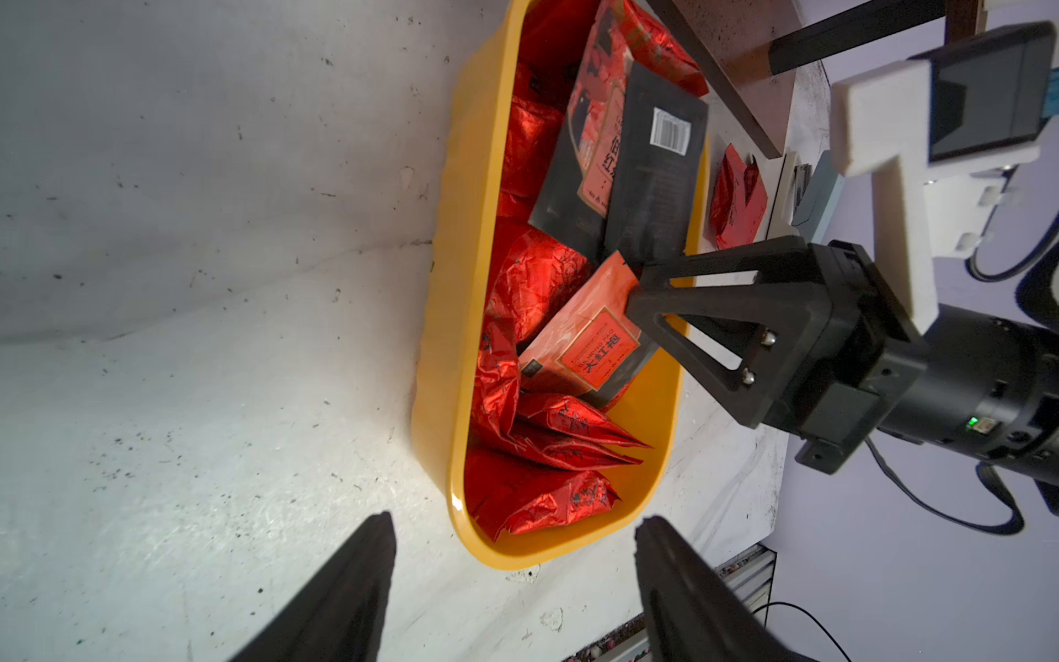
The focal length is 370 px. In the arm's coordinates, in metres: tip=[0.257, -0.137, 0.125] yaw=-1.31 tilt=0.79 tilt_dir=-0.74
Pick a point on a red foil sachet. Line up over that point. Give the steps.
Red foil sachet: pixel (520, 495)
Going straight down, the gripper lands at: (372, 425)
Gap right in the image ≈ 0.046 m
Gap up in the image ≈ -0.026 m
Image right, in the arm's axes = (cos(yaw), sin(yaw)) = (cos(-1.31), sin(-1.31)) = (0.258, -0.966)
Image up, in the arm's axes = (-sin(yaw), cos(yaw)) = (0.966, 0.258)
Move = gap right * image right + gap up * image up = 0.046 * (0.258, -0.966) + (-0.026) * (0.966, 0.258) = (-0.013, -0.051) m
Target = tip + move = (0.257, -0.137) + (-0.013, -0.051) = (0.244, -0.188) m
Distance to move = sqrt((-0.013)^2 + (-0.051)^2) = 0.053 m
Lined up to begin with (within 0.02 m)? 0.053 >= 0.02, so no
